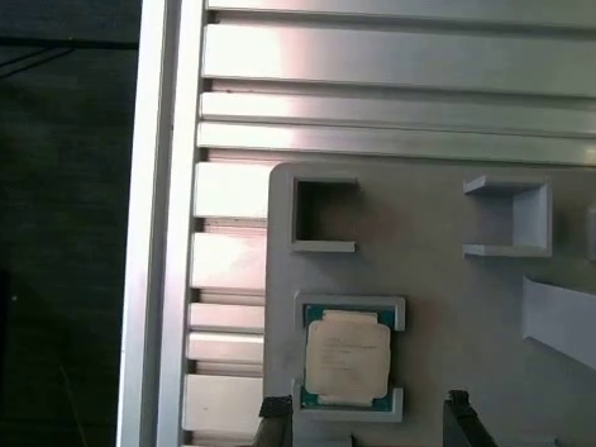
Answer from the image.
Camera distance of the cpu @ (347,358)? 259 millimeters
Looking at this photo, what's the depth of the spot at (80,277)? 1181 millimeters
distance camera the spot at (508,300) 267 millimeters
Is the gap between the camera and the spot at (52,134) smaller than 3000 millimeters? Return a boolean. True
Depth-wise, which is further back, the spot at (353,290) or the spot at (76,113)? The spot at (76,113)
is the spot at (118,85) further away than 1600 millimeters from cam
Return a boolean. False
